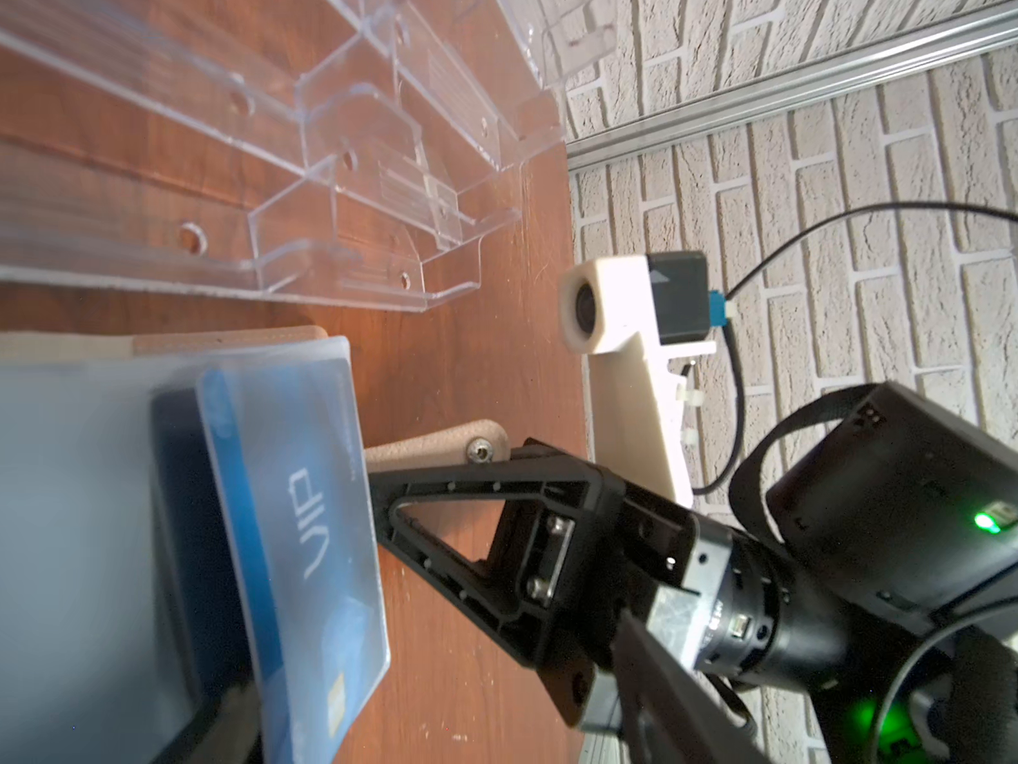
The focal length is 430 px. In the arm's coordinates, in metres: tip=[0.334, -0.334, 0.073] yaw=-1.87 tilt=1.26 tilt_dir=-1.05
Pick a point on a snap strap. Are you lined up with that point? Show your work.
Snap strap: at (443, 450)
Going straight down, the gripper lands at: (268, 614)
Offset right in the picture ~ 0.041 m
Offset up in the picture ~ 0.046 m
Picture right, in the arm's axes = (cos(yaw), sin(yaw)) = (cos(-1.87), sin(-1.87)) = (-0.295, -0.956)
Picture up, in the arm's axes = (-sin(yaw), cos(yaw)) = (0.956, -0.295)
Move = offset right * picture right + offset up * picture up = 0.041 * (-0.295, -0.956) + 0.046 * (0.956, -0.295) = (0.032, -0.053) m
Target = tip + move = (0.334, -0.334) + (0.032, -0.053) = (0.366, -0.387) m
Length of the move = sqrt(0.032**2 + (-0.053)**2) = 0.062 m
Lined up (within 0.02 m)? 0.062 >= 0.02, so no
